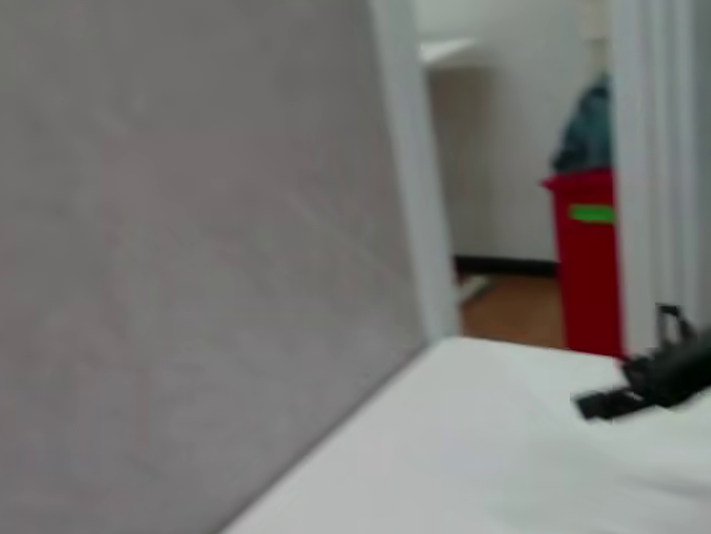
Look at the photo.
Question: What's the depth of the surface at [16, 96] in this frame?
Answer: 0.535 m

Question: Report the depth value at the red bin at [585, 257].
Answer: 2.238 m

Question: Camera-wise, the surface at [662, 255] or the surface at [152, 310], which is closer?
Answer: the surface at [152, 310]

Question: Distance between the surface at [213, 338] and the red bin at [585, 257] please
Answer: 1.697 m

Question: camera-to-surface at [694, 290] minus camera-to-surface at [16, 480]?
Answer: 0.486 m

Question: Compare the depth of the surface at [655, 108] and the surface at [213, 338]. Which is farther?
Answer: the surface at [655, 108]

